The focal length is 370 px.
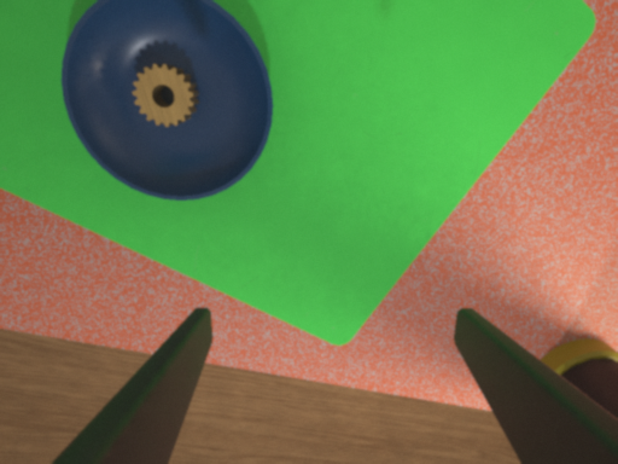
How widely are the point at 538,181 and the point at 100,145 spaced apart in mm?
316

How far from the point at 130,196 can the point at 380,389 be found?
0.28 m

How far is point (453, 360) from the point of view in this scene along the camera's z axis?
0.35m

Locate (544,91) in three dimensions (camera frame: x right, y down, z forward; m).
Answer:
(0.167, -0.100, 0.262)

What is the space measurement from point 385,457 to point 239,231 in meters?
1.31

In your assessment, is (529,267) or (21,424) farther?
(21,424)

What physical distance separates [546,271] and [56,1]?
1.338 ft

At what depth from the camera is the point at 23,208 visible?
0.872 feet

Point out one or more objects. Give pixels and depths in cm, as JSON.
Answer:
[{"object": "bowl", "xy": [190, 47], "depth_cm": 23.1}, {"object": "gear", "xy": [156, 100], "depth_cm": 22.8}]

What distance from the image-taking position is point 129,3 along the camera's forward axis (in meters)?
0.20

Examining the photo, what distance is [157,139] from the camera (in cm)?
25.1

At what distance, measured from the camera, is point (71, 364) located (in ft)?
3.41

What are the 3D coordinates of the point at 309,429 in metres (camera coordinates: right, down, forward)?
(0.002, 0.645, 1.210)

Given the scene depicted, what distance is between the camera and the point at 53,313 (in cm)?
30.0

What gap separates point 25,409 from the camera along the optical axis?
3.570ft

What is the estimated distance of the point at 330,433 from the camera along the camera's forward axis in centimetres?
122.3

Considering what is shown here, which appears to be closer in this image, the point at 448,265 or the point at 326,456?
the point at 448,265

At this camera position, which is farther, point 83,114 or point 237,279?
point 237,279
